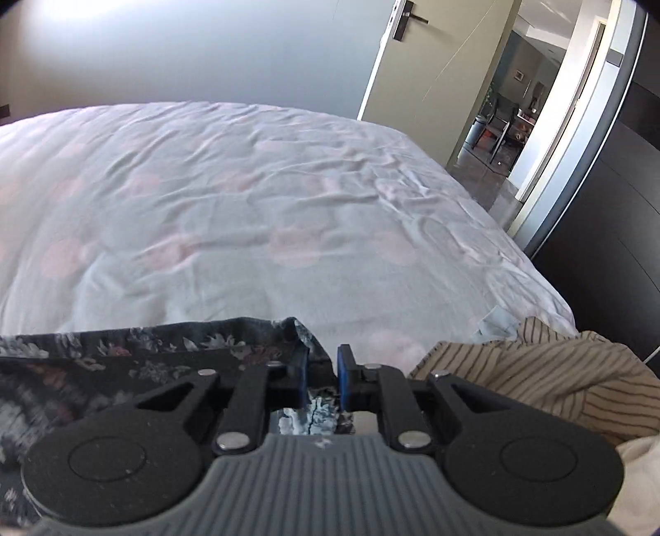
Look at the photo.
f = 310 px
Relative to the camera, the door at <437, 62> sits at a depth of 54 inches.
Relative to the camera, the spot at pixel <427, 269> sits at a depth of 17 inches.
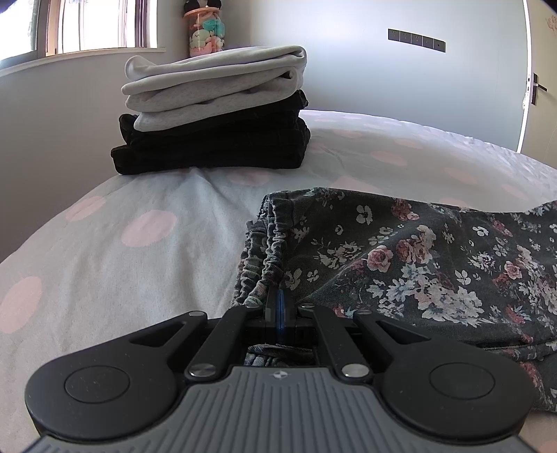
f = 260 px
Relative to the camera, the gathered elastic waistband at <268, 251> sits at a depth of 6 inches.
Relative to the camera, the spot at pixel <474, 92> sits at a depth of 51 inches.
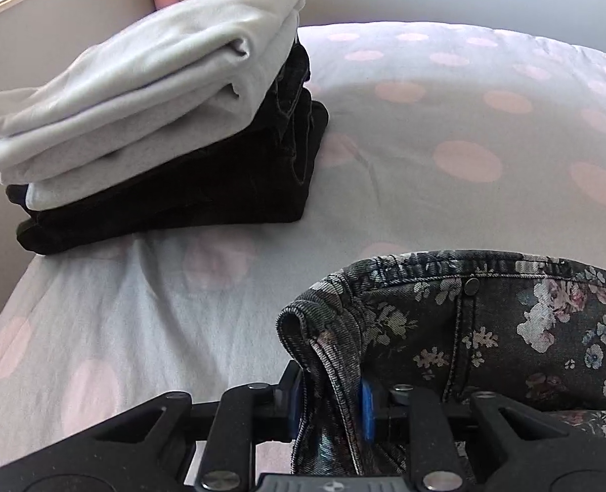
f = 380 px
Relative to the camera, the bed at <432, 121> sits at a depth of 16 inches.
Relative to the camera, the spot at pixel <333, 233> sits at a depth of 12 inches.
